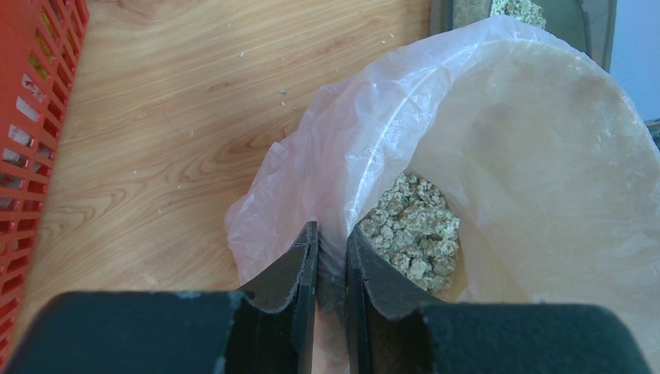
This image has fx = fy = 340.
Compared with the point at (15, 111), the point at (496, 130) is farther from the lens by 6 cm.
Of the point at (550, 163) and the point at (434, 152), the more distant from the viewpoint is the point at (434, 152).
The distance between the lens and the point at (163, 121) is 33 cm.
